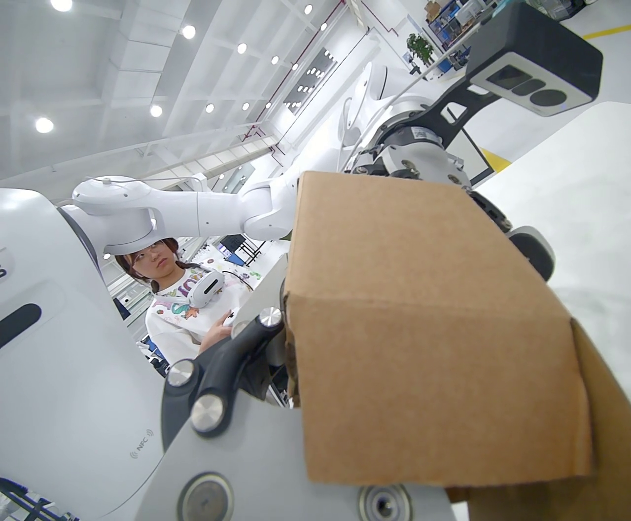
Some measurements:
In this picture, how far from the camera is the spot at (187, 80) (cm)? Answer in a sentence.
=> The range from the camera to the spot at (187, 80) is 430.7 centimetres.
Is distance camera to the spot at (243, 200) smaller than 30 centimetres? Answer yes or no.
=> No
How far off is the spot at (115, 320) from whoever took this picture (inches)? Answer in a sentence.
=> The estimated depth of the spot at (115, 320) from the camera is 13.1 inches.
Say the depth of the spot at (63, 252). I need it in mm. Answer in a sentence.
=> In this image, the depth of the spot at (63, 252) is roughly 272 millimetres.
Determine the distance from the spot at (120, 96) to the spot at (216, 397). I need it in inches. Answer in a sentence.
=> Between the spot at (120, 96) and the spot at (216, 397), the distance is 222.1 inches.
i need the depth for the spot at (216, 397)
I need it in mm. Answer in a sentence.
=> The range from the camera to the spot at (216, 397) is 58 millimetres.
